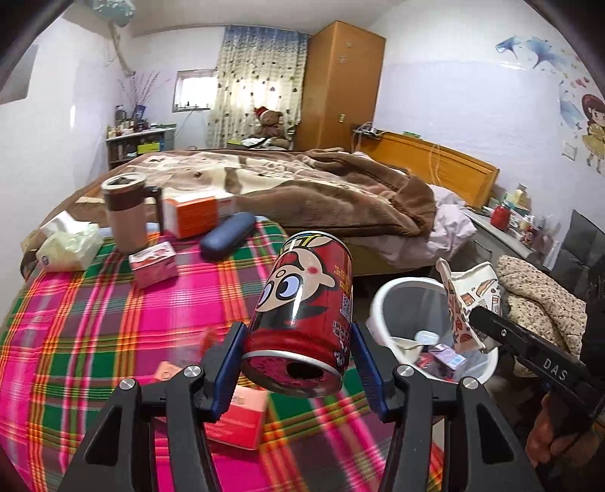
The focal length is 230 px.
In this image, the depth of the mug is roughly 11 inches.
A gripper closing on the red can at pixel x=297, y=349 needs an opening of about 2 inches.
